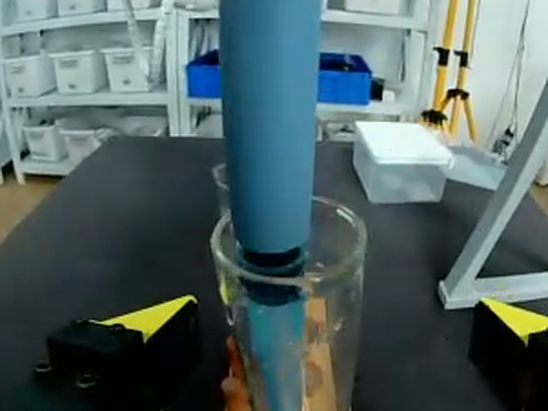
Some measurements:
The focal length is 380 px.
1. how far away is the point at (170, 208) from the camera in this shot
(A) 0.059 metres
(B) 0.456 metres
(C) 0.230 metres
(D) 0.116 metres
(B)
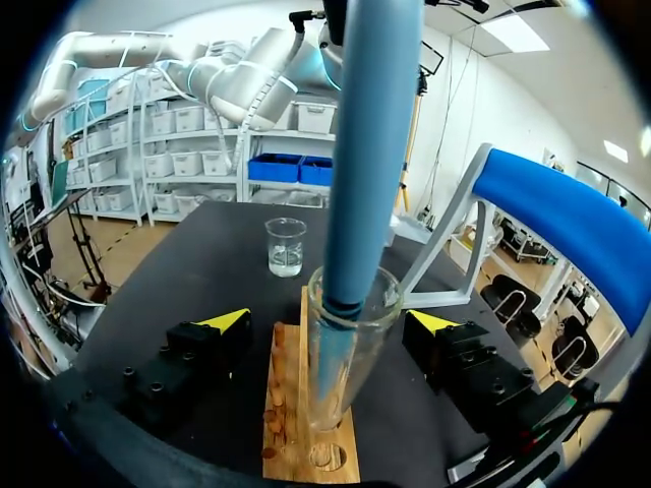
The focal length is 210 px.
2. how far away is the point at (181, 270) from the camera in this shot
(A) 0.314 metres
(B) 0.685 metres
(A)
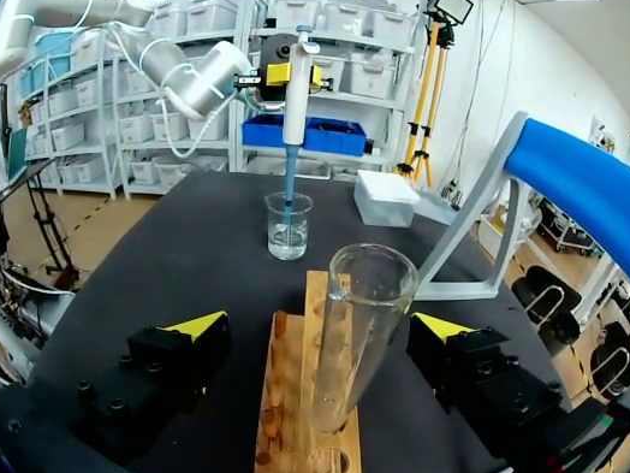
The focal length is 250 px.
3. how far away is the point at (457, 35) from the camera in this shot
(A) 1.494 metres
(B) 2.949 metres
(A)
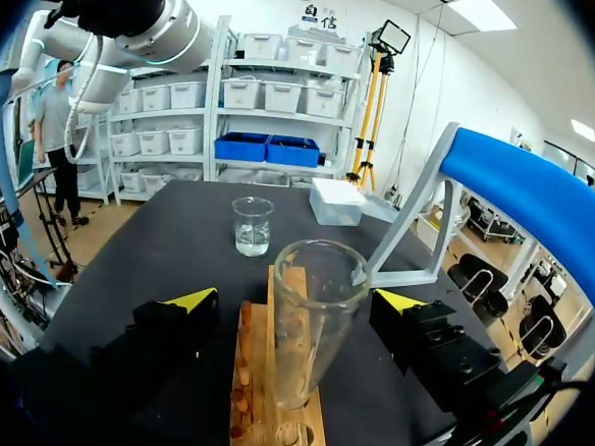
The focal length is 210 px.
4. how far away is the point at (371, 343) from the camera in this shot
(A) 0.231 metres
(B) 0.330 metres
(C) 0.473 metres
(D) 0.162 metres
(A)
